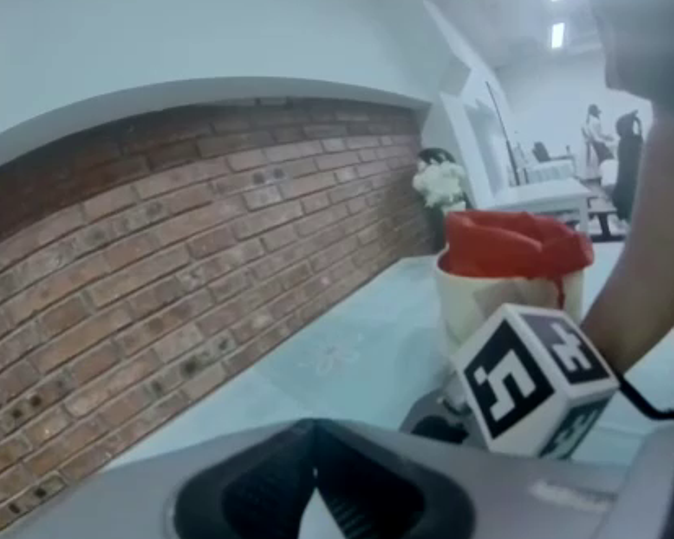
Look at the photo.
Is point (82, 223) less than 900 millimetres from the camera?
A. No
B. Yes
B. Yes

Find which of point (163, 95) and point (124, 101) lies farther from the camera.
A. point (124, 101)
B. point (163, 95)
B. point (163, 95)

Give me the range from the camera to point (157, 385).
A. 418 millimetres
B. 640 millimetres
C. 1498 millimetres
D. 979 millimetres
A. 418 millimetres

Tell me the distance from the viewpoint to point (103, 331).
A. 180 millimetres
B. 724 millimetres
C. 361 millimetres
C. 361 millimetres

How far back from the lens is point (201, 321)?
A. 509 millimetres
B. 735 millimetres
A. 509 millimetres

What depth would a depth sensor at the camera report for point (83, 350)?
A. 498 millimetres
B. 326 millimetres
B. 326 millimetres

